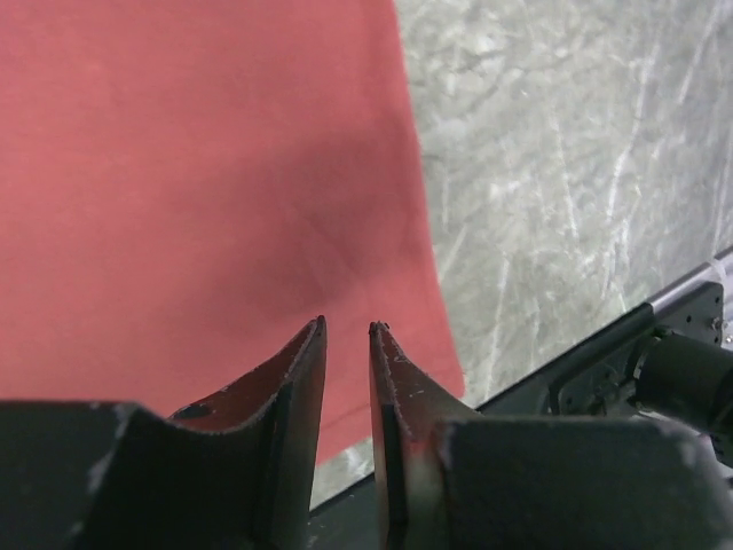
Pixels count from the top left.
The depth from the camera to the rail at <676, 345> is 32.6 centimeters.
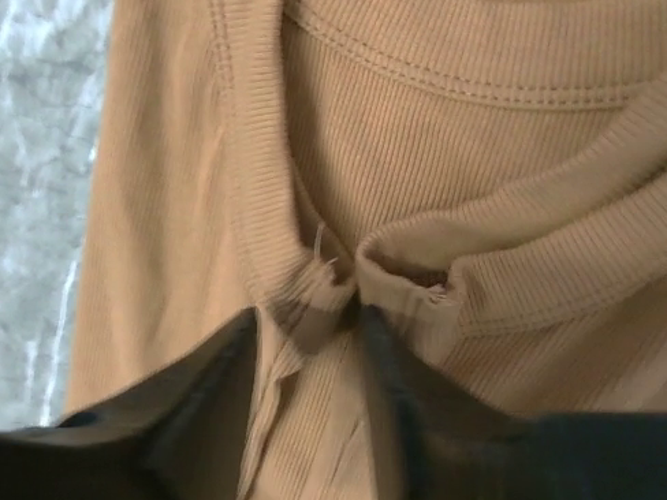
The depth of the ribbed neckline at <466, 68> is 13.4 centimeters.
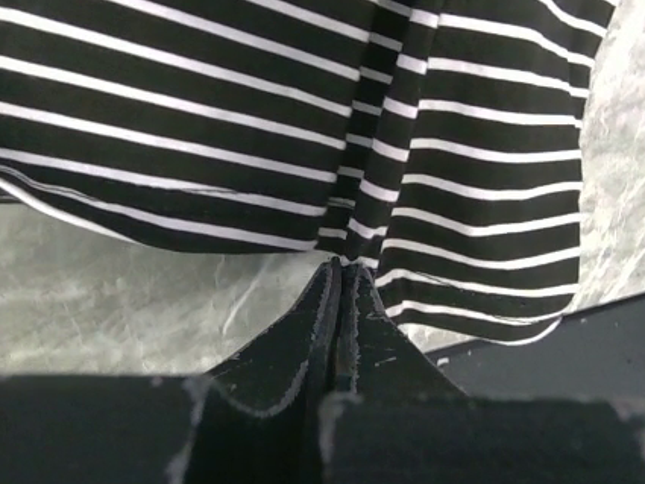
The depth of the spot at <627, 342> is 29.4 centimeters.
